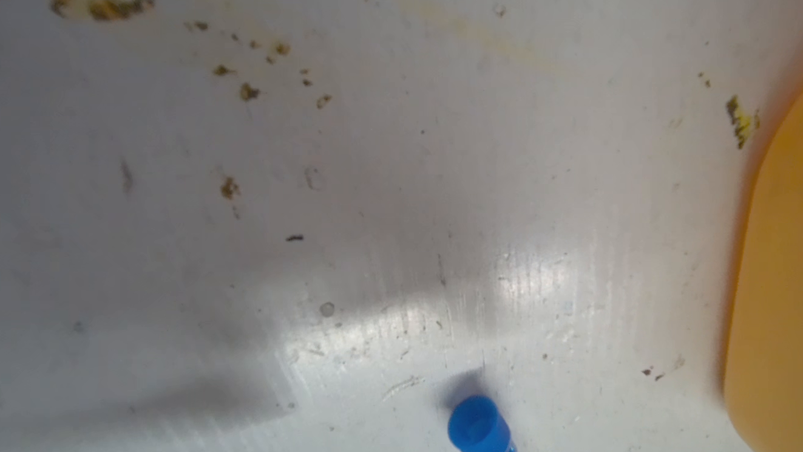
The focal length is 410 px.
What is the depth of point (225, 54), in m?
0.078
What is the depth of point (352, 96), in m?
0.087
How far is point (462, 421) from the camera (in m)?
0.123
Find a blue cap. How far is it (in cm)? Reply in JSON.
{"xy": [478, 429], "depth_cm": 12.0}
